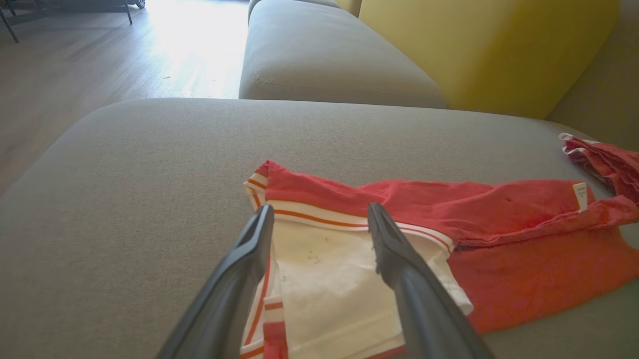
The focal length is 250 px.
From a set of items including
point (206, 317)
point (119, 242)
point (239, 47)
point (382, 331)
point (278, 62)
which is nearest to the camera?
point (206, 317)

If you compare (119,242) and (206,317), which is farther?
(119,242)

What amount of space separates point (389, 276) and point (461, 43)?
82.5 centimetres

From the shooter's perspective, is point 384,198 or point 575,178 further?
point 575,178

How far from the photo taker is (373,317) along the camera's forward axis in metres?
0.17

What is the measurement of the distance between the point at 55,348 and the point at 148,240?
0.09 metres

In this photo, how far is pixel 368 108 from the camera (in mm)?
437

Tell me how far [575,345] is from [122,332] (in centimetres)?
36.7

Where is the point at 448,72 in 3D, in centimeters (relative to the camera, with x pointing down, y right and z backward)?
(-30.2, 39.3, -73.1)

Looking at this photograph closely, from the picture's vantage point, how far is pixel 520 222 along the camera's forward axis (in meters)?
0.25

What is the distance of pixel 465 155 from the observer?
358mm

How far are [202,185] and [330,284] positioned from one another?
16.7 centimetres

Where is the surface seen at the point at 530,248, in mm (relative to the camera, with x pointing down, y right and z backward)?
(78, 214, -239)

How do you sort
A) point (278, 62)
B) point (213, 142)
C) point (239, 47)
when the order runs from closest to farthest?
point (213, 142)
point (278, 62)
point (239, 47)

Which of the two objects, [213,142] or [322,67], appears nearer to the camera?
[213,142]

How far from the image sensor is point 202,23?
195.4 centimetres

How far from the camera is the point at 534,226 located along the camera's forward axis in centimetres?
24.9

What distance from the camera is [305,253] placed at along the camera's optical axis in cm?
19.9

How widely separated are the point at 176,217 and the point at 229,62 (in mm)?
1474

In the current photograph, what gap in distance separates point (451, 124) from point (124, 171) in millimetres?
488

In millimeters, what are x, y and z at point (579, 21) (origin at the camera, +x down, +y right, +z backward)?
(-360, 624, -538)

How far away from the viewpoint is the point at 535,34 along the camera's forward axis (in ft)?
1.85

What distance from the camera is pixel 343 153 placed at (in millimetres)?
323
